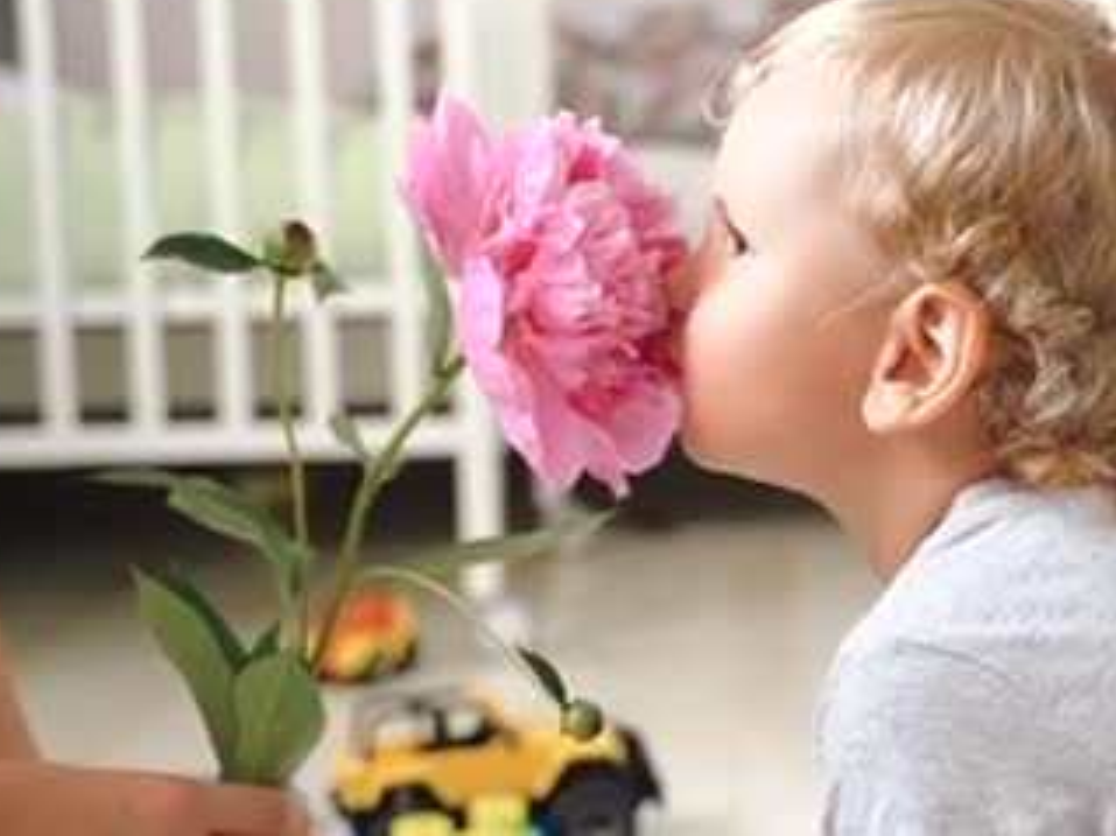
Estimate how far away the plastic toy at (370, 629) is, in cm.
214.3
